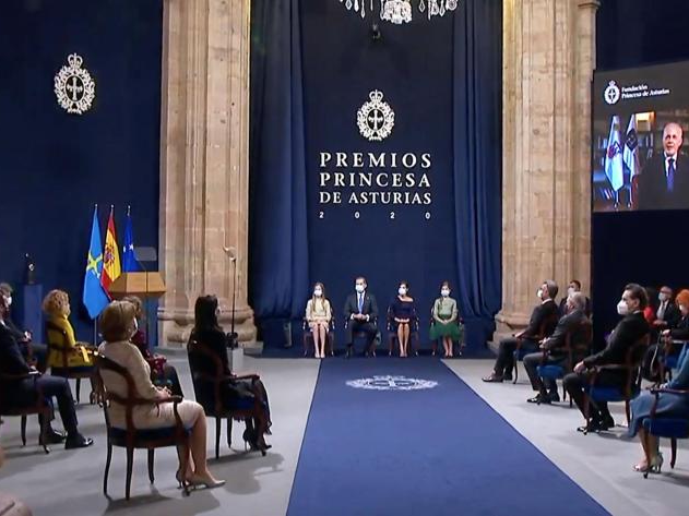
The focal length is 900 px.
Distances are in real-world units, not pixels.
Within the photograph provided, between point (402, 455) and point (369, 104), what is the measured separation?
8.44m

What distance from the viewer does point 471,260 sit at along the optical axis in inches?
527

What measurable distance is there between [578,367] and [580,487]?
1.66 metres

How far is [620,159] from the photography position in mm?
11497

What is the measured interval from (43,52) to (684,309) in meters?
8.28

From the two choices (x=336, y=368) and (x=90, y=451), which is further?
(x=336, y=368)

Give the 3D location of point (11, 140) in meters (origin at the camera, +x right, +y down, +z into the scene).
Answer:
(-4.11, -1.45, 11.19)

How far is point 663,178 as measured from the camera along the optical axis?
11059mm

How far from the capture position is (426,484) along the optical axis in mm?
5186

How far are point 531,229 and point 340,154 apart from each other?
123 inches

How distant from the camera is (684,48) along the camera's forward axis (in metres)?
11.5

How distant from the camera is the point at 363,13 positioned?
44.2 feet

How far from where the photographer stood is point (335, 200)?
13.6 m

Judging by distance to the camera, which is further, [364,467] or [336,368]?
[336,368]

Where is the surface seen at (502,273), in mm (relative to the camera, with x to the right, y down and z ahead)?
(2332, 225, 13203)

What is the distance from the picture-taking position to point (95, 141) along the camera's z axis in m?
11.9

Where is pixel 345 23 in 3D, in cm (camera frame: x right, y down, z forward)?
(2, -355, 1360)

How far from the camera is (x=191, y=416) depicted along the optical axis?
4921 mm

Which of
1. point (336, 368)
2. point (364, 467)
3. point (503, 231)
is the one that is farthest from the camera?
point (503, 231)

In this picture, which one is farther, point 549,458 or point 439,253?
point 439,253

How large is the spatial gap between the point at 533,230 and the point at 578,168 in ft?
3.60

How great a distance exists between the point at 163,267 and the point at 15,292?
2.07m

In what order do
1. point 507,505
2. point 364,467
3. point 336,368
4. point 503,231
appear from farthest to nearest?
point 503,231, point 336,368, point 364,467, point 507,505
